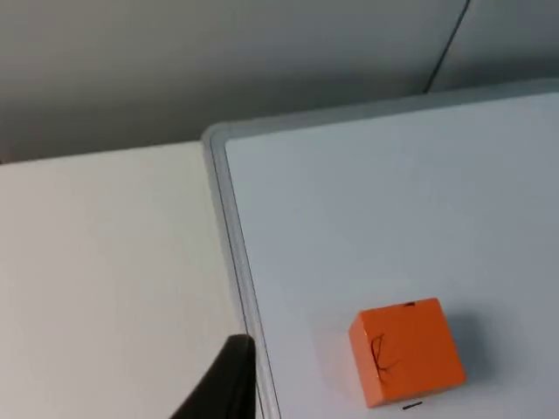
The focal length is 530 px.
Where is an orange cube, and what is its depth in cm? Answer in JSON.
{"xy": [408, 352], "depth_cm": 31.7}
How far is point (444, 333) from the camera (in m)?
0.32
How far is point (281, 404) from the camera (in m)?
0.35
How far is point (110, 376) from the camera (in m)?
0.36
